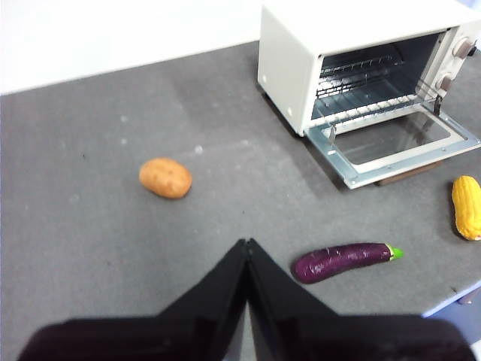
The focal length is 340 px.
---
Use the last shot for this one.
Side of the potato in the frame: left.
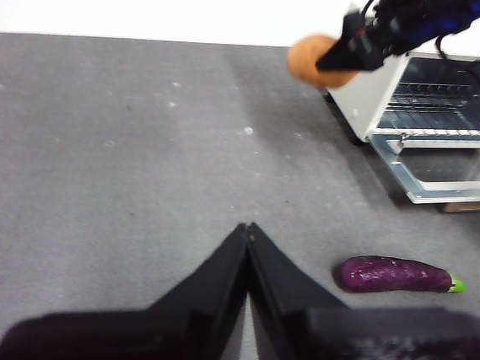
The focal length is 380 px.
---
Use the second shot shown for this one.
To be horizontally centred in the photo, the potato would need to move left.
